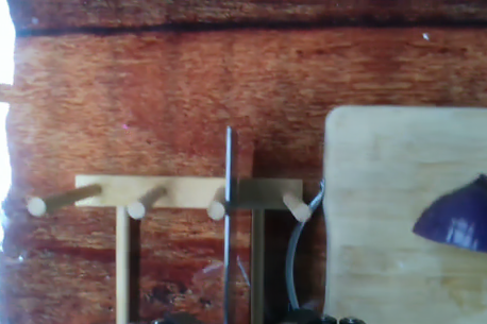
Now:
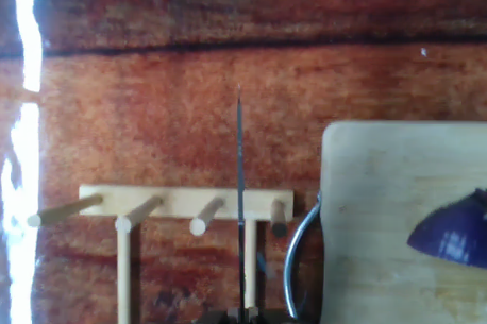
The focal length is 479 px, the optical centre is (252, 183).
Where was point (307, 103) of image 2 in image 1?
[309, 88]
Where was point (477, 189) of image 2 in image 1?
[481, 175]
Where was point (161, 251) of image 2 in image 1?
[155, 243]
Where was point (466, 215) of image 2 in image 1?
[472, 201]
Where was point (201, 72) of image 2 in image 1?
[199, 54]
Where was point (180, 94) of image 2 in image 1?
[176, 76]
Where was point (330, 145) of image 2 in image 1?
[333, 130]
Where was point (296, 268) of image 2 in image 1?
[298, 258]
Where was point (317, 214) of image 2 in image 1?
[320, 201]
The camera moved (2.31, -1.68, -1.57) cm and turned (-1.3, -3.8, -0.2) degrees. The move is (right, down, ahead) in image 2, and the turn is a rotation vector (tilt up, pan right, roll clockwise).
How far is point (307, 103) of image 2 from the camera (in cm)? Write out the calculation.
In image 1: (309, 88)
Lens distortion: small
Without the rotation = (309, 88) rotated by (1.3, 3.8, 0.2) degrees = (342, 76)
Parallax in x = 342 - 307 = 35 px
Pixels from centre = 342 - 252 = 90 px
Depth = (focal length × move right - pixels from centre × move ahead) / parallax = (479 × 2.31 - 90 × (-1.57)) / 35 = (1106.49 - (-141.3)) / 35 = 1247.79 / 35 = 35.7 cm
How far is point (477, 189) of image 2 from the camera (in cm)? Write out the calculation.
In image 1: (481, 175)
Lens distortion: small
Without the rotation = (481, 175) rotated by (1.3, 3.8, 0.2) degrees = (522, 165)
Parallax in x = 522 - 477 = 45 px
Pixels from centre = 522 - 252 = 270 px
Depth = (focal length × move right - pixels from centre × move ahead) / parallax = (479 × 2.31 - 270 × (-1.57)) / 45 = (1106.49 - (-423.9)) / 45 = 1530.39 / 45 = 34.0 cm
